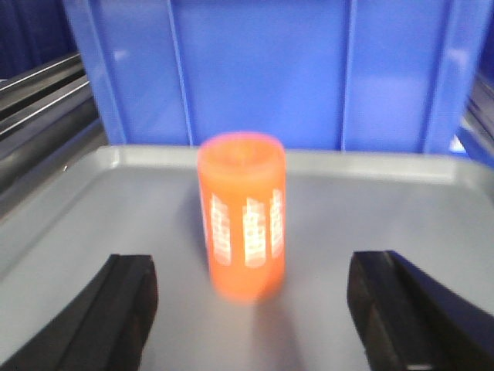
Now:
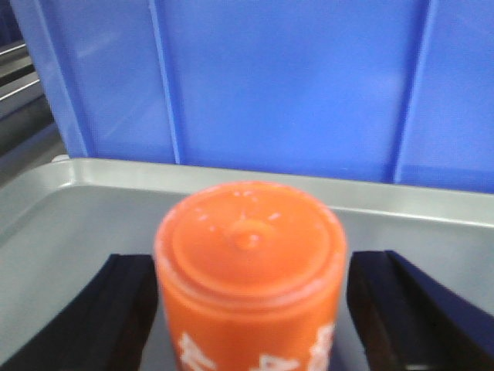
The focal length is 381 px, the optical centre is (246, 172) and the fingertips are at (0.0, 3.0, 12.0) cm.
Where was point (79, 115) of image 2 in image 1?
[119, 109]
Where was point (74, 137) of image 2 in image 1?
[117, 127]
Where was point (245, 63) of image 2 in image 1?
[236, 69]
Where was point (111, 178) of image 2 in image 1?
[145, 157]
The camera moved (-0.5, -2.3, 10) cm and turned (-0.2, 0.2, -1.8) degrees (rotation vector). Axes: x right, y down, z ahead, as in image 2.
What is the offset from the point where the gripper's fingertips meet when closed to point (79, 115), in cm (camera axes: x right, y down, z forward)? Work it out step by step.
Match in image 1: (119, 109)
Lens distortion: small
Without the rotation = (119, 109) rotated by (0.2, -0.2, 1.8) degrees = (120, 104)
Parallax in x = 120 - 79 = 41 px
Pixels from centre = 120 - 246 = -126 px
Depth = (focal length * move right - pixels from centre * move ahead) / parallax = (381 * (-0.5) - (-126) * 10) / 41 = (-190.5 - (-1260)) / 41 = 1069.5 / 41 = 26.1 cm
Right of the camera = (x - centre x) * depth / focal length = (79 - 246) * 26.1 / 381 = -11.4 cm
Down from the camera = (y - centre y) * depth / focal length = (115 - 172) * 26.1 / 381 = -3.9 cm
Offset = (right, down, depth) - fingertips = (-11.4, -3.9, 26.1) - (0.0, 3.0, 12.0) = (-11.4, -6.9, 14.1) cm
Is that point where the fingertips would close? no
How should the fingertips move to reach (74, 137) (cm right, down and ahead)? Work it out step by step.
Match in image 1: (117, 127)
Lens distortion: small
Without the rotation = (117, 127) rotated by (0.2, -0.2, 1.8) degrees = (117, 122)
Parallax in x = 117 - 74 = 43 px
Pixels from centre = 117 - 246 = -129 px
Depth = (focal length * move right - pixels from centre * move ahead) / parallax = (381 * (-0.5) - (-129) * 10) / 43 = (-190.5 - (-1290)) / 43 = 1099.5 / 43 = 25.6 cm
Right of the camera = (x - centre x) * depth / focal length = (74 - 246) * 25.6 / 381 = -11.6 cm
Down from the camera = (y - centre y) * depth / focal length = (137 - 172) * 25.6 / 381 = -2.4 cm
Offset = (right, down, depth) - fingertips = (-11.6, -2.4, 25.6) - (0.0, 3.0, 12.0) = (-11.6, -5.4, 13.6) cm
Is that point where the fingertips would close? no
